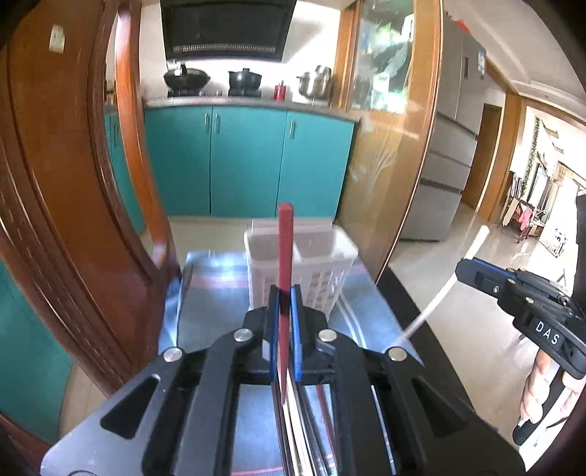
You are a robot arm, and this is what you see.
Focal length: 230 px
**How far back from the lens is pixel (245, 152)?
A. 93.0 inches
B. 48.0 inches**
B

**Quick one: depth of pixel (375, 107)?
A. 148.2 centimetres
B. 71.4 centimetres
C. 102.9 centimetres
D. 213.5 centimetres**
C

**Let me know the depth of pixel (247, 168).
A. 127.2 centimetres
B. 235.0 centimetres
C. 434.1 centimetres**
A

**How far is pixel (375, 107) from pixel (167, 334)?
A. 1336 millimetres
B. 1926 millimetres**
A

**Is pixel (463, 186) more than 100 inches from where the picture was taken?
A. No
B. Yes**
A

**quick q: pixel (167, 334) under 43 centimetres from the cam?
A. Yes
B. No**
A

